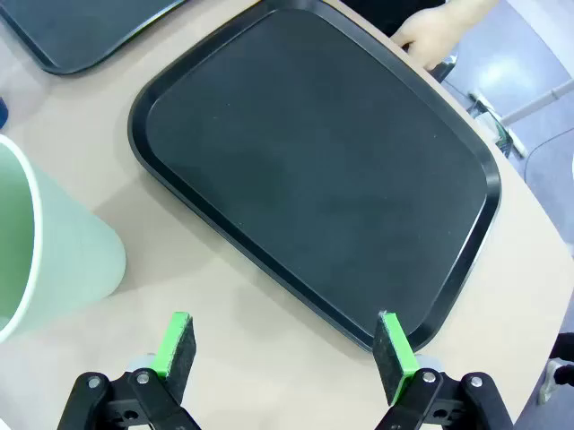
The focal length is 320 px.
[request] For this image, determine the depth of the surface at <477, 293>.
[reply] ~311 millimeters
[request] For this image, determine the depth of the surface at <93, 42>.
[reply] ~255 millimeters
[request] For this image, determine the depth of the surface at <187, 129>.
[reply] ~265 millimeters
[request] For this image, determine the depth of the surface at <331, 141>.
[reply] ~293 millimeters
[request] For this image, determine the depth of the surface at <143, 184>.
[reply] ~253 millimeters
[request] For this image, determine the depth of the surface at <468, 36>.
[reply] ~1591 millimeters
